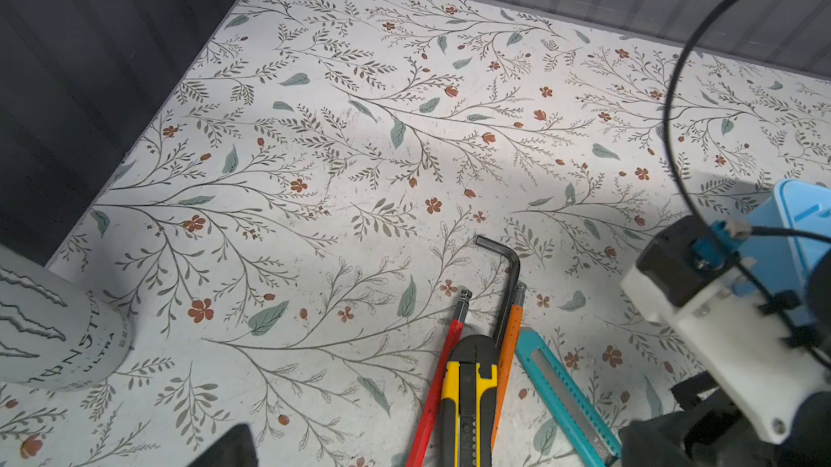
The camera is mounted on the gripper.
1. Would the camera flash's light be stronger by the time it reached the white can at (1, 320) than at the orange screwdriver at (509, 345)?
Yes.
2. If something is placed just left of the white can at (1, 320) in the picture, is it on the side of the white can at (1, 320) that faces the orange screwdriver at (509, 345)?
No.
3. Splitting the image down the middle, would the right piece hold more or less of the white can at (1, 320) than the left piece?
Less.
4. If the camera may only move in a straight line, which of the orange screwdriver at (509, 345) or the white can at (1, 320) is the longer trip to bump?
The orange screwdriver.
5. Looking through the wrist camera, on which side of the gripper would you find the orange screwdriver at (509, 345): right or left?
Right.
